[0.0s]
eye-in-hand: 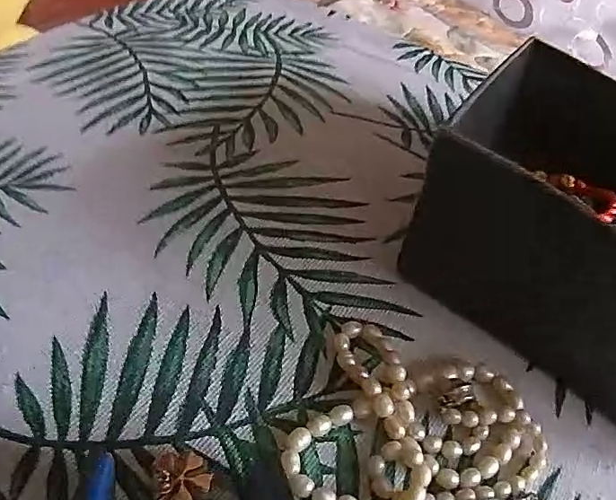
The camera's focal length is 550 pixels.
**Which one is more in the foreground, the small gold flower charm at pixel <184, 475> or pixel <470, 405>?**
the small gold flower charm at pixel <184, 475>

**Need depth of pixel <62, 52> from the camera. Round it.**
about 28 cm

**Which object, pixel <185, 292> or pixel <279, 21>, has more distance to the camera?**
pixel <279, 21>

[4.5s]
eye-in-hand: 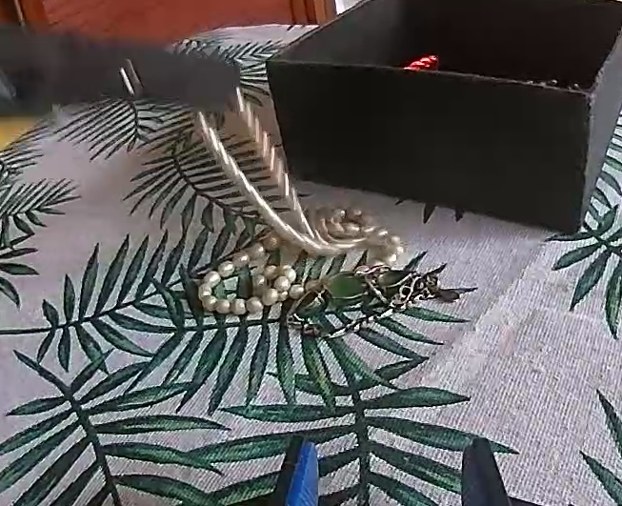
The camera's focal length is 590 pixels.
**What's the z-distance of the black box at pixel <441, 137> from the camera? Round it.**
about 20 cm

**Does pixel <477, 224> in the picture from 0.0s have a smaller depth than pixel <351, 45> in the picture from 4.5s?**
yep

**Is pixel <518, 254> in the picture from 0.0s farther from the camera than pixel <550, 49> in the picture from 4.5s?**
nope

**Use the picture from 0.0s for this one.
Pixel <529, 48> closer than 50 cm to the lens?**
yep

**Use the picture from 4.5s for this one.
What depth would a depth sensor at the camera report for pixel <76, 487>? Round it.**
about 15 cm

